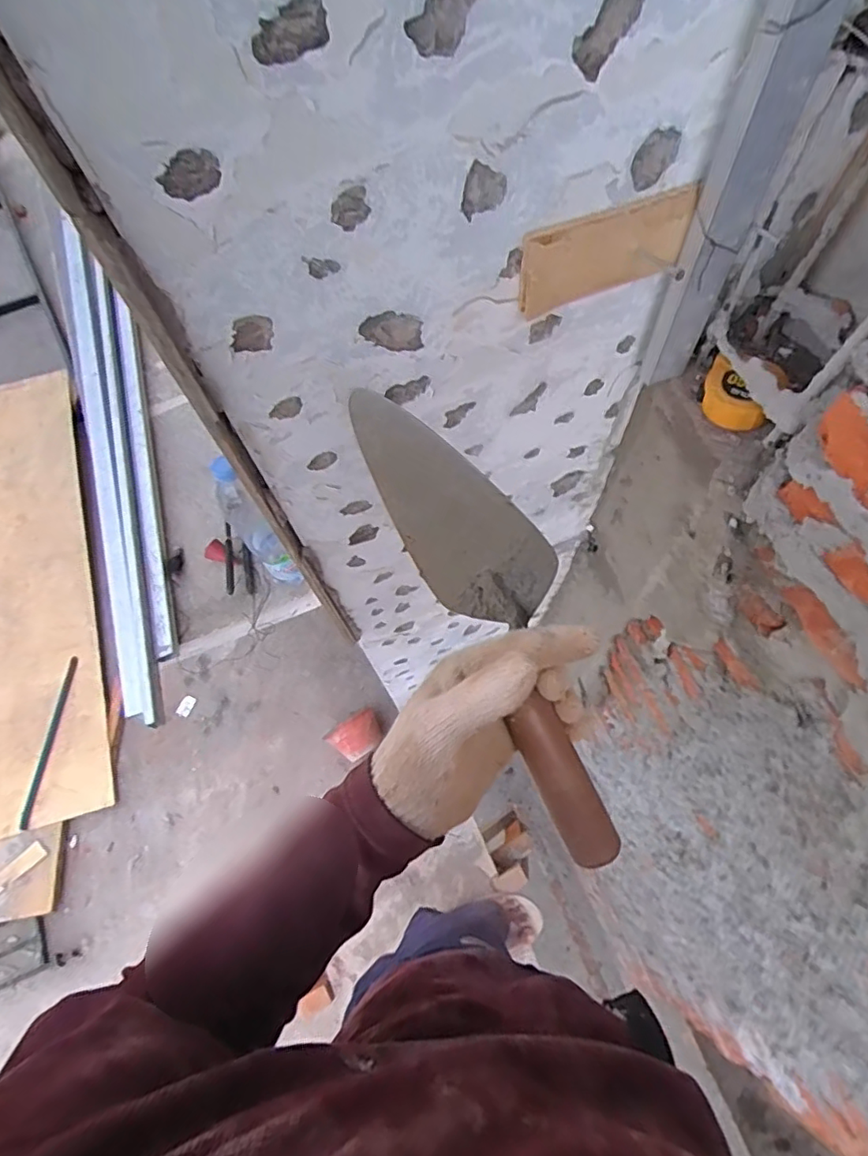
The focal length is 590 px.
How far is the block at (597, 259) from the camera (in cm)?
43.0
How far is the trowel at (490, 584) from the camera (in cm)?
36.4
